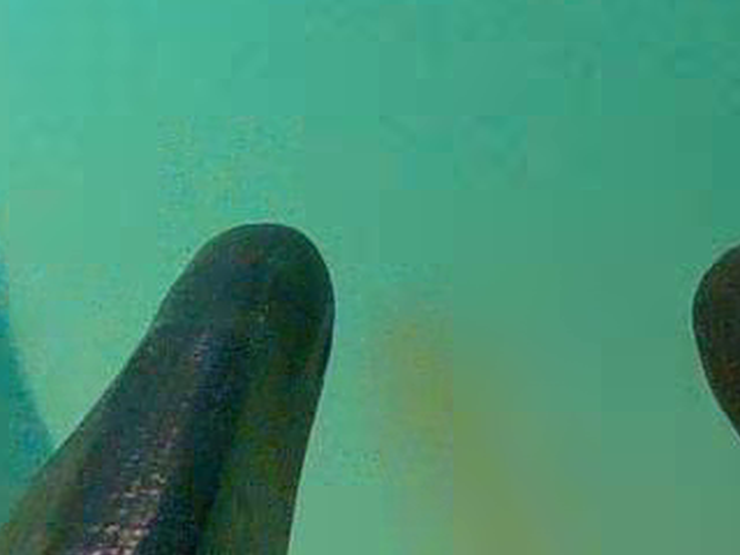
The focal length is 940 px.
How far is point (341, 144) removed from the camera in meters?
0.126

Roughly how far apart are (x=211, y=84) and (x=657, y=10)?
2.38 inches

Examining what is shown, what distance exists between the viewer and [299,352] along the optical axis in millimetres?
96

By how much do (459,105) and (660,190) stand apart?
2.7cm

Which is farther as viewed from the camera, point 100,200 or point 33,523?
point 100,200

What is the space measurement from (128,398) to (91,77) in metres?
0.078

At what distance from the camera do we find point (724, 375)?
10.1 centimetres

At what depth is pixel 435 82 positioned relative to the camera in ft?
0.382

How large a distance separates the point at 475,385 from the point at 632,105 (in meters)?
0.047

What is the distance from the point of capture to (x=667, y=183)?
0.354 ft

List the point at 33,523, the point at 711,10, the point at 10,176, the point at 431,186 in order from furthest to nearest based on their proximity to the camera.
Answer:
the point at 10,176
the point at 431,186
the point at 711,10
the point at 33,523

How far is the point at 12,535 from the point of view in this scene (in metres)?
0.065

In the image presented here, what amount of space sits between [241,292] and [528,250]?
46 mm

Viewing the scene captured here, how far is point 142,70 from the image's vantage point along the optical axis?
5.18 inches

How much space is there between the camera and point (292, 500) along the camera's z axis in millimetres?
89

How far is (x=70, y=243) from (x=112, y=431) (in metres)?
0.090

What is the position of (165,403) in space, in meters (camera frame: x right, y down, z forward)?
(-0.015, 0.009, 0.070)

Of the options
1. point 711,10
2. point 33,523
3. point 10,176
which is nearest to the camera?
point 33,523

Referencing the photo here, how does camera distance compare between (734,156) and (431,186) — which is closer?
(734,156)

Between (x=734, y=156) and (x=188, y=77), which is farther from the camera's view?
(x=188, y=77)

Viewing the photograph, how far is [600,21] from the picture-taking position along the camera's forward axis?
10.5 centimetres

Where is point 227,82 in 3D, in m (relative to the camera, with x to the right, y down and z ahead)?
(-0.019, -0.027, 0.127)

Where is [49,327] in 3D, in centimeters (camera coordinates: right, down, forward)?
(-5.3, 0.8, 16.2)
